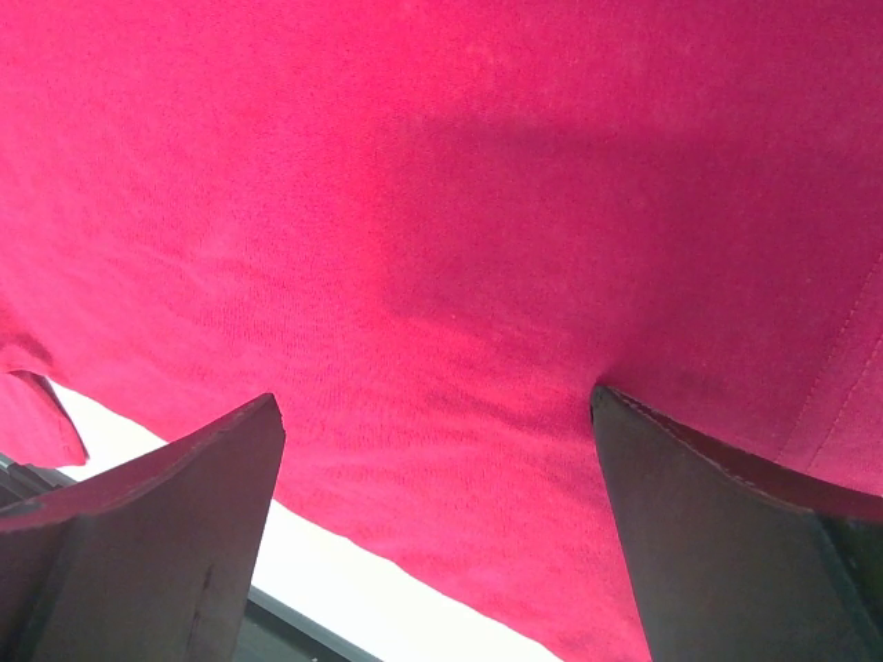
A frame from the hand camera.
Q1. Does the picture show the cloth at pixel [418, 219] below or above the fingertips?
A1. In the picture, the cloth at pixel [418, 219] is above the fingertips.

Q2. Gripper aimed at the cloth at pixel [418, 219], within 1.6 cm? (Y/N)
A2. N

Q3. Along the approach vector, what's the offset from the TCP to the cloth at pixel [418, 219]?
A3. 1.6 in more.

